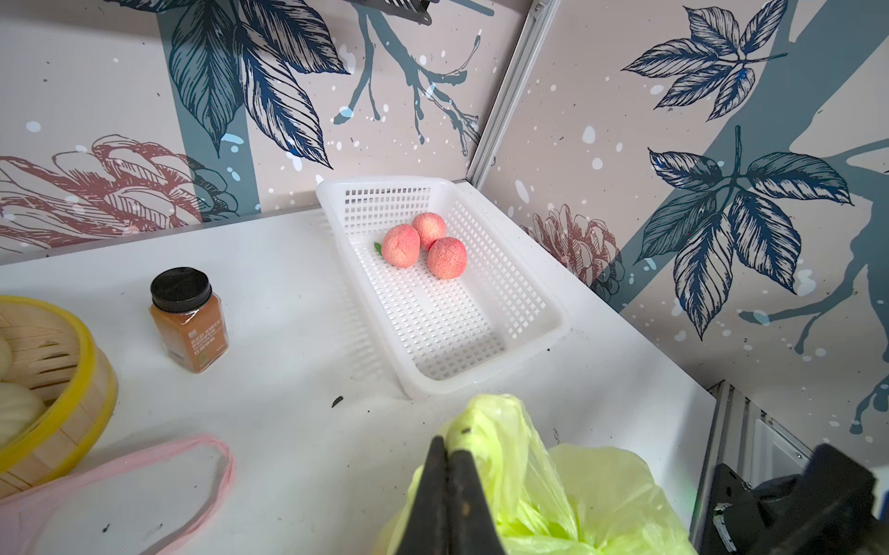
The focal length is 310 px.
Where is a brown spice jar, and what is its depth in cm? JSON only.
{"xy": [186, 305], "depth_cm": 28.0}
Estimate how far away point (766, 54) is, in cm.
48.4
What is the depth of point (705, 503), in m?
0.428
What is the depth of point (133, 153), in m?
0.405
